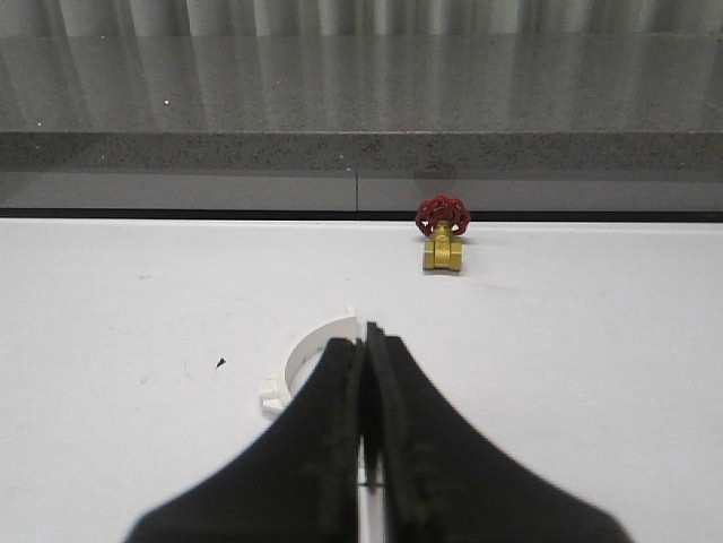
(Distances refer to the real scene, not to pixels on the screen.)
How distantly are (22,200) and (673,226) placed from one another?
26.97 inches

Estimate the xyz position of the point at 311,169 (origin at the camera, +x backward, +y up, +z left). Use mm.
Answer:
(-566, 79, 52)

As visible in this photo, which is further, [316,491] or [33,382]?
[33,382]

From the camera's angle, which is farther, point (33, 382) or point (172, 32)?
point (172, 32)

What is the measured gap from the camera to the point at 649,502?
0.29 meters

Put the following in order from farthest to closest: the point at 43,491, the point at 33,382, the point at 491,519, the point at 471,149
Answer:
1. the point at 471,149
2. the point at 33,382
3. the point at 43,491
4. the point at 491,519

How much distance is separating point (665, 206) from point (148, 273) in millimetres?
511

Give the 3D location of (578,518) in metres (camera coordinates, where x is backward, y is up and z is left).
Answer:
(-0.060, -0.029, -0.023)

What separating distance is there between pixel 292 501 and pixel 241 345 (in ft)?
1.19

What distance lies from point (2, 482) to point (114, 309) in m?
0.17

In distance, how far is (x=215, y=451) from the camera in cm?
32.8

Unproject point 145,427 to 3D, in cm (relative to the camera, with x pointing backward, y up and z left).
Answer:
(-34.7, -11.2, 13.5)

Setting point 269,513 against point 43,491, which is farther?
point 43,491

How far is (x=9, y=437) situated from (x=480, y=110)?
1.644 feet

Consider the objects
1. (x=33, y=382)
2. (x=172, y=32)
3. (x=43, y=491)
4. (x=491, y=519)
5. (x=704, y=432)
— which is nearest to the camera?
(x=491, y=519)

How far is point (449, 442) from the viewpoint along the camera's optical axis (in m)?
0.08

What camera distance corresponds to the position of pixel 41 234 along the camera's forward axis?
0.58m

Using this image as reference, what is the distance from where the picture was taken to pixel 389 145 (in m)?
0.55

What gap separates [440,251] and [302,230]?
15.8 cm

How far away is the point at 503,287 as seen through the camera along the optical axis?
470mm

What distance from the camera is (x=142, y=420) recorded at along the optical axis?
0.35 meters

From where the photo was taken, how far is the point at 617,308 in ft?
1.44

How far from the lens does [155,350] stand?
411 millimetres
